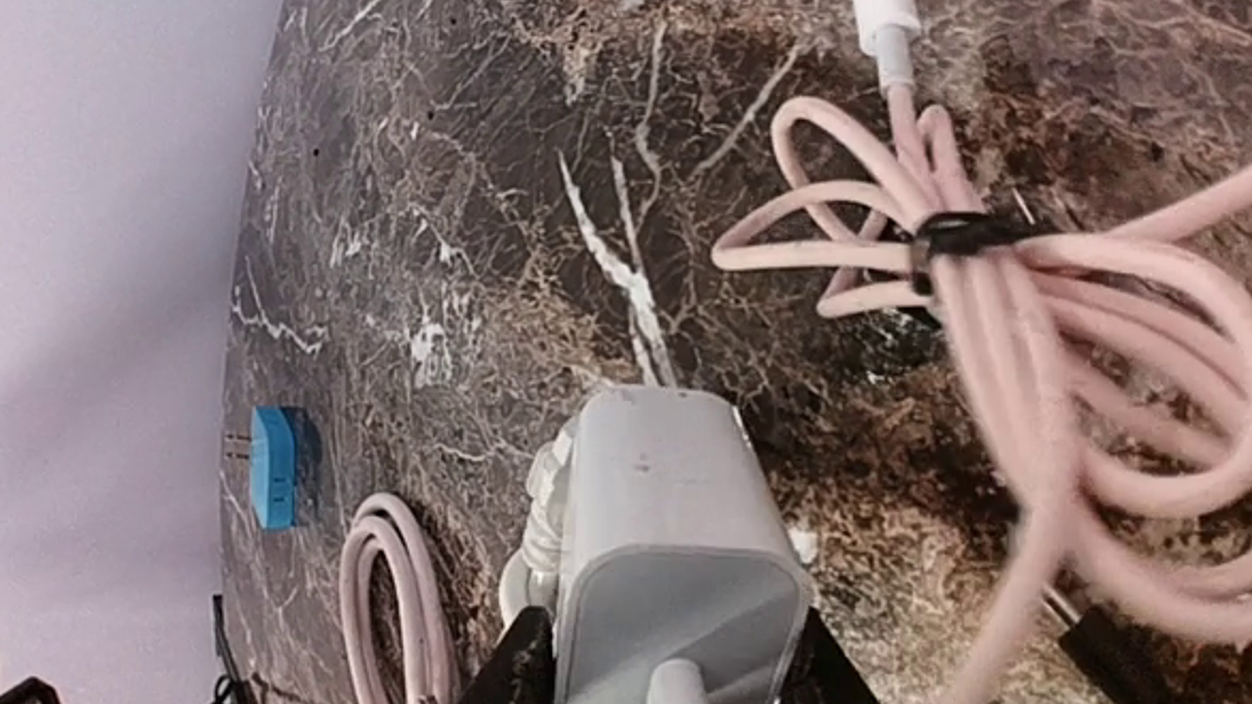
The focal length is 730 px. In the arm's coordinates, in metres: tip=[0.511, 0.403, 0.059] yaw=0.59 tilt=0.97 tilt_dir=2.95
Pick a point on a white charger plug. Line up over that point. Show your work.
White charger plug: at (651, 553)
Going straight down, the gripper lands at: (665, 636)
Gap right in the picture ≈ 0.014 m
Gap up in the picture ≈ 0.017 m
Picture right, in the arm's axes = (cos(yaw), sin(yaw)) = (cos(0.59), sin(0.59)) = (0.831, 0.556)
Picture up, in the arm's axes = (-sin(yaw), cos(yaw)) = (-0.556, 0.831)
Move = gap right * picture right + gap up * picture up = 0.014 * (0.831, 0.556) + 0.017 * (-0.556, 0.831) = (0.002, 0.022) m
New position = tip + move = (0.511, 0.403) + (0.002, 0.022) = (0.513, 0.425) m
Length of the move = sqrt(0.002^2 + 0.022^2) = 0.022 m
Already lined up (within 0.02 m)? 0.022 >= 0.02, so no
